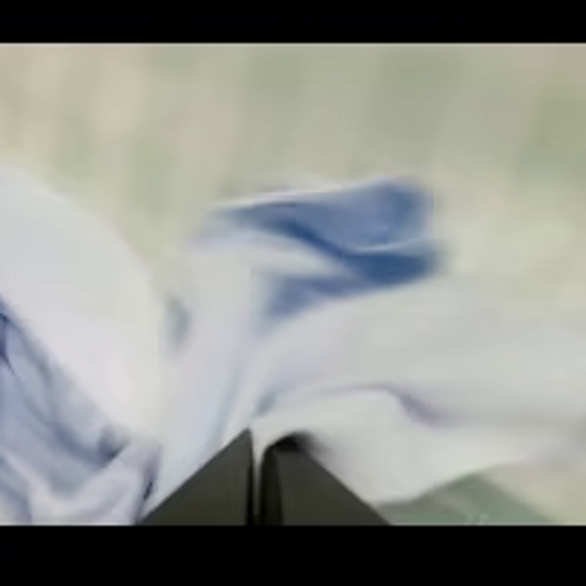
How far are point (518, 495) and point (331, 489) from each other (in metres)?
0.205

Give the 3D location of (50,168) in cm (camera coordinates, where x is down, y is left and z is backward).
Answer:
(-9.4, 18.2, -48.9)

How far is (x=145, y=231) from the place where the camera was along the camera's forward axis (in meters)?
0.439

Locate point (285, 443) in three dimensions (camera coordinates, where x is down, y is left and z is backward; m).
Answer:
(0.041, 0.002, -0.180)

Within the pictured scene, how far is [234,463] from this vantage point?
163mm

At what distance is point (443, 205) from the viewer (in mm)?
325

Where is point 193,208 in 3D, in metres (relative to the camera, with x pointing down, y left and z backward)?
(-0.054, 0.063, -0.415)

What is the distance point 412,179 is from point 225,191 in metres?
0.120

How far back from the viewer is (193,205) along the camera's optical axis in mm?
415

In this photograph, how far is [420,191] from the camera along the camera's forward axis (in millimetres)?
330

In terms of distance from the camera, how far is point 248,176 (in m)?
0.389

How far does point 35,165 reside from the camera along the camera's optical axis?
1.633 ft

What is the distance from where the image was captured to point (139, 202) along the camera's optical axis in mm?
441

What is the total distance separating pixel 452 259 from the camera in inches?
12.77
